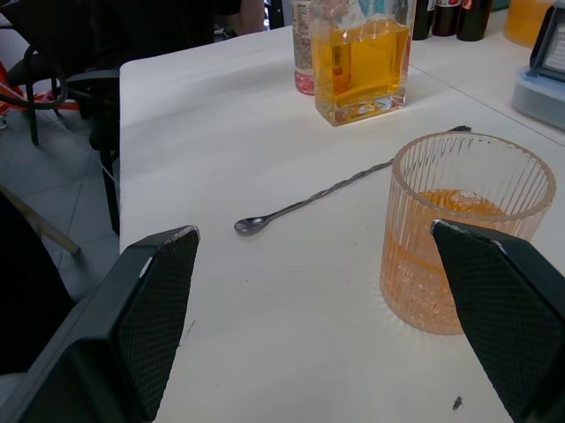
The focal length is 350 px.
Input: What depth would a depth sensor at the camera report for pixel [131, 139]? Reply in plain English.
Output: Pixel [131, 139] sits about 0.393 m away.
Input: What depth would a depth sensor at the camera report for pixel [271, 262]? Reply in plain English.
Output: Pixel [271, 262] sits about 0.247 m away.
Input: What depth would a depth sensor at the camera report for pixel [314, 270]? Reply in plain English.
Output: Pixel [314, 270] sits about 0.239 m away.
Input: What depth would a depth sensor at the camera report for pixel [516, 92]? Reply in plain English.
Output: Pixel [516, 92] sits about 0.351 m away.
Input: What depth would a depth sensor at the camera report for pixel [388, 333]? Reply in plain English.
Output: Pixel [388, 333] sits about 0.203 m away.
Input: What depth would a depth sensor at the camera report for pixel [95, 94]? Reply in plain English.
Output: Pixel [95, 94] sits about 1.007 m away.
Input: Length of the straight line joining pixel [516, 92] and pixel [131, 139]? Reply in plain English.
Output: roughly 0.417 m
